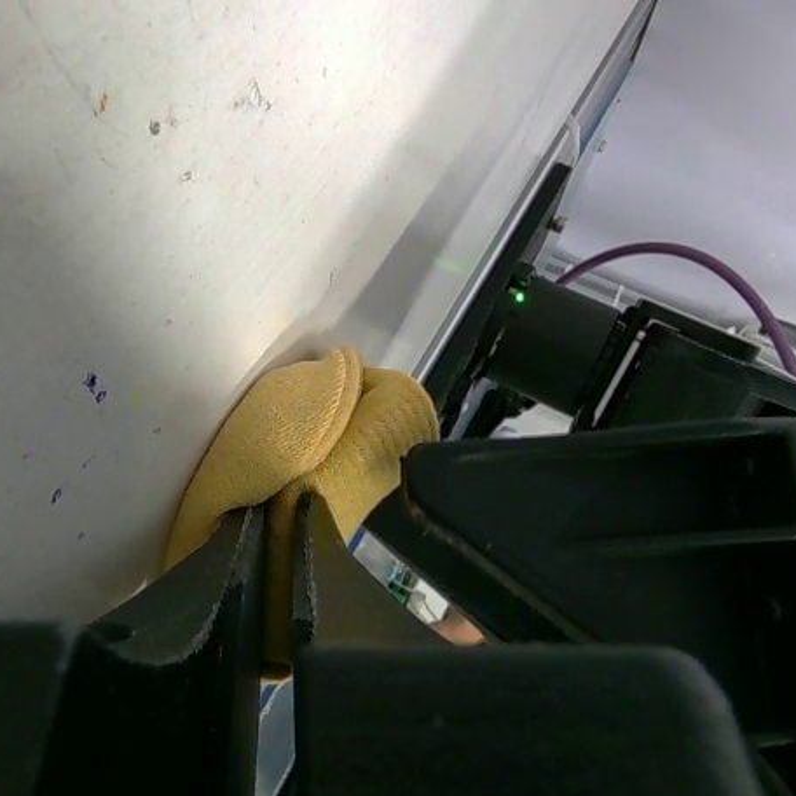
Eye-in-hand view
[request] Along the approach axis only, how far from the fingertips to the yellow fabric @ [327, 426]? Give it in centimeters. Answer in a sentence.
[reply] Measured along the approach axis, the fingertips are short of the yellow fabric by 0.8 cm.
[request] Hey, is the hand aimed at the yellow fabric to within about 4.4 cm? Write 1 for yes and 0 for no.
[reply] 1
